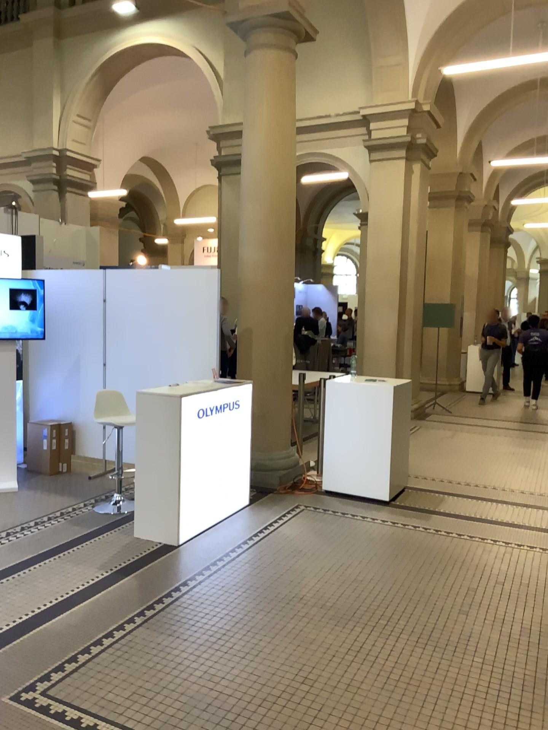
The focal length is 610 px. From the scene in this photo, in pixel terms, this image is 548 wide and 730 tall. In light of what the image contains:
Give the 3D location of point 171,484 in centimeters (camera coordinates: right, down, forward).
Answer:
(-70, 82, 407)

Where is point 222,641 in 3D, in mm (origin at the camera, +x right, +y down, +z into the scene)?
(-247, 1313, 2861)

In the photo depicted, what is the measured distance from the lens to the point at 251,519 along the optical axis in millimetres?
4555

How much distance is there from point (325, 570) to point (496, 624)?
102 centimetres

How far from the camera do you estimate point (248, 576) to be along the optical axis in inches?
141

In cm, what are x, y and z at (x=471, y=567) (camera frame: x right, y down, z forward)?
(122, 128, 379)

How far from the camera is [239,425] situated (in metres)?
4.79

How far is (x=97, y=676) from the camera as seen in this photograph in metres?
2.57

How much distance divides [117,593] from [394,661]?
4.99 feet

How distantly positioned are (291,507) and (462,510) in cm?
133

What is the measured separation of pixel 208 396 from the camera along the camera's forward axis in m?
4.36

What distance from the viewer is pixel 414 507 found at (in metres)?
4.83

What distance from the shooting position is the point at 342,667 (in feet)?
8.84

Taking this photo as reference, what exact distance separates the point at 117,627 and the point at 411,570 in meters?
1.77

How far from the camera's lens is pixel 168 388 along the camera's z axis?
422 centimetres

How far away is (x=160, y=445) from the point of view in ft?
13.4
